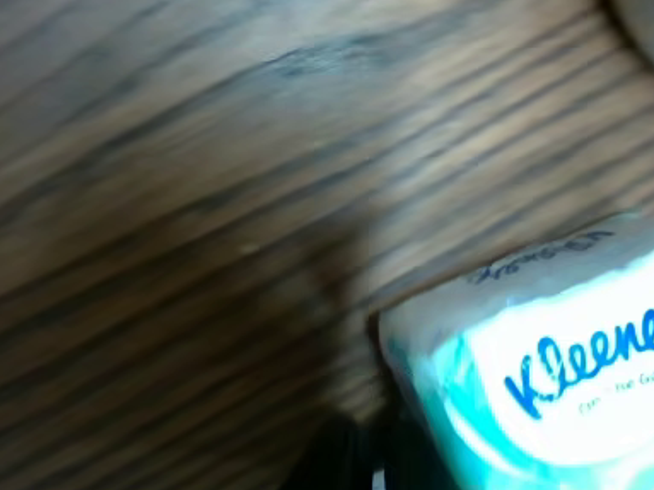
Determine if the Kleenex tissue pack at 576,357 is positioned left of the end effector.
No.
